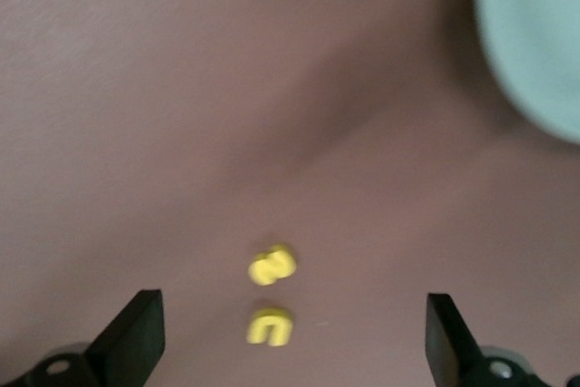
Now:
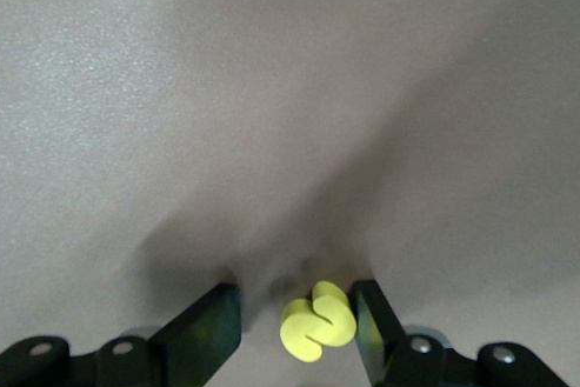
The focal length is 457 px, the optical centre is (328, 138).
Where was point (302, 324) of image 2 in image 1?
[264, 265]
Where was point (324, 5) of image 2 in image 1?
[289, 109]
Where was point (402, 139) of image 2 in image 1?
[324, 176]
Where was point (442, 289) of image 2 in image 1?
[339, 253]
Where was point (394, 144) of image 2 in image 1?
[319, 178]
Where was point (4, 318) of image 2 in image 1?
[101, 252]
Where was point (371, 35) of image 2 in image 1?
[312, 125]
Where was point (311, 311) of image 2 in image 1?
[269, 259]
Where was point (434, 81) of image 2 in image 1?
[342, 149]
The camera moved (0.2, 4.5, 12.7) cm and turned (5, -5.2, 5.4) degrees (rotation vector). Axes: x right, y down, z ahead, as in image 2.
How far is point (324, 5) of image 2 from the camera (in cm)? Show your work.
Same point in image 1: (289, 109)
Lens distortion: small
With the camera's turn undone = (289, 109) rotated by (-5, 5.2, -5.4) degrees = (330, 151)
Parallax in y = 151 - 5 = 146 px
Pixels from centre = 151 - 138 = 13 px
Depth = (focal length × move down - pixels from centre × move ahead) / parallax = (457 × 4.5 - 13 × 12.7) / 146 = (2056.5 - 165.1) / 146 = 1891.4 / 146 = 13.0 cm
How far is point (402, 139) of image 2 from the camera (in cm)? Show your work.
Same point in image 1: (324, 176)
Lens distortion: small
With the camera's turn undone = (324, 176) rotated by (-5, 5.2, -5.4) degrees = (371, 215)
Parallax in y = 215 - 139 = 76 px
Pixels from centre = 215 - 138 = 77 px
Depth = (focal length × move down - pixels from centre × move ahead) / parallax = (457 × 4.5 - 77 × 12.7) / 76 = (2056.5 - 977.9) / 76 = 1078.6 / 76 = 14.2 cm
